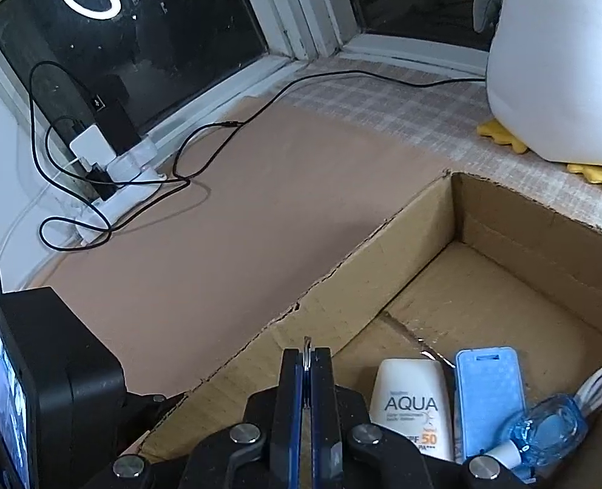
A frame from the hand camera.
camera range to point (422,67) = 44.4 cm
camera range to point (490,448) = 14.2 cm
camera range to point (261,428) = 8.0 cm
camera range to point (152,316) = 30.9 cm
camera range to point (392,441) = 7.3 cm
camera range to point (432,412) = 16.6 cm
